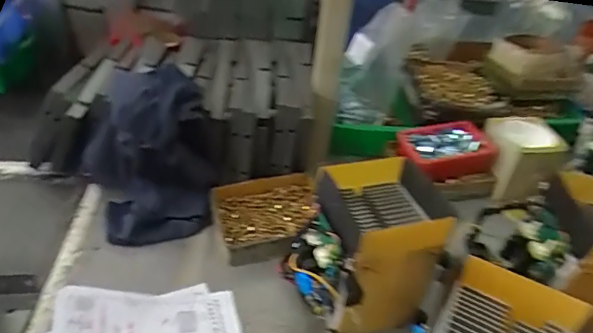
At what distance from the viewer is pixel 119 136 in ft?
2.244

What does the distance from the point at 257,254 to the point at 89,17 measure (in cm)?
94.6

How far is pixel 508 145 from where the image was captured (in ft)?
2.709

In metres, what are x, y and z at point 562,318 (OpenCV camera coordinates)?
(0.258, 0.147, 0.449)

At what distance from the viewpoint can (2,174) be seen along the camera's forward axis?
833 millimetres

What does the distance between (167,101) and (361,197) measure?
0.322 meters

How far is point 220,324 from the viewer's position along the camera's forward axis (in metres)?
0.588

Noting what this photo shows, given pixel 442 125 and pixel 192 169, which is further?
pixel 442 125

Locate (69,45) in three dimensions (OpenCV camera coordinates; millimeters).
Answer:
(-607, -324, 1241)

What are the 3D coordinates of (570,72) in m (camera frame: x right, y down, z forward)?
(0.623, -0.213, 1.053)

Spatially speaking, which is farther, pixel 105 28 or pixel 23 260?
pixel 105 28

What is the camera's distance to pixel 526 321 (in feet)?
1.524

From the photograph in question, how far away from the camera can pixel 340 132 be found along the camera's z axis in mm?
875

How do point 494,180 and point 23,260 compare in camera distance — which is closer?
point 23,260

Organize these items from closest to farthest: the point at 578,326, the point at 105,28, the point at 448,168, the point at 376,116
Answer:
the point at 578,326 < the point at 448,168 < the point at 376,116 < the point at 105,28

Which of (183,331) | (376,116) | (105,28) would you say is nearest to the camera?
(183,331)

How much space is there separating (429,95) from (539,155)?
220mm

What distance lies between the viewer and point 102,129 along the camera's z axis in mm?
749

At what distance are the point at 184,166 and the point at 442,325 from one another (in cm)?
45.3

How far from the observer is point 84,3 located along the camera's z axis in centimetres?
127.6

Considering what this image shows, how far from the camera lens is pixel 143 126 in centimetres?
69.1

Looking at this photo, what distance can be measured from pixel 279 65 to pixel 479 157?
14.98 inches

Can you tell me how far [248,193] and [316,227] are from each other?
232 mm
